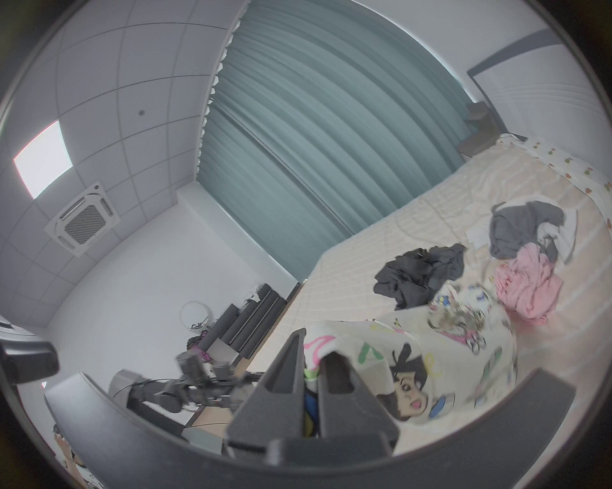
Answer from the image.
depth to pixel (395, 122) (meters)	1.0
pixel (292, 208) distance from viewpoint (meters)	2.1
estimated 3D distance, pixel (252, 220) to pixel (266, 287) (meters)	1.2
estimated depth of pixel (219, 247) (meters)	2.8
